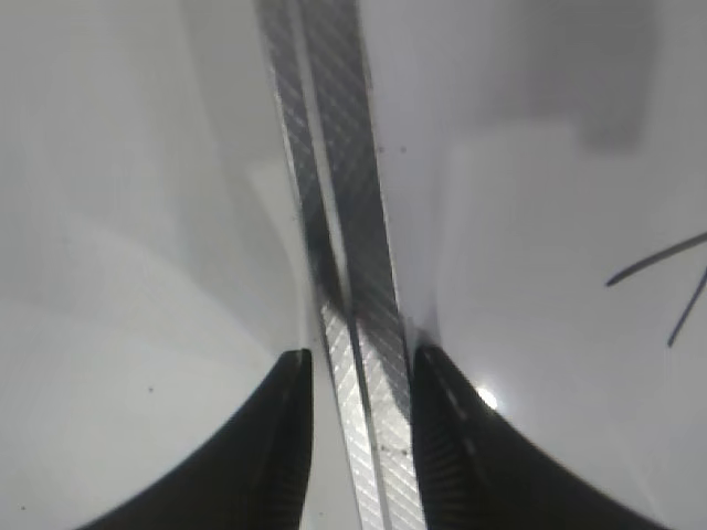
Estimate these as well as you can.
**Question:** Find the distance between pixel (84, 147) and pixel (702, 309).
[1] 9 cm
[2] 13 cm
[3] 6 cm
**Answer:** 2

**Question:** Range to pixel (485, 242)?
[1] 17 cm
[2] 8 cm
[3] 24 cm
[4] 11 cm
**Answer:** 4

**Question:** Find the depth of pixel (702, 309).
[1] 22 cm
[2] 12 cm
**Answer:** 2

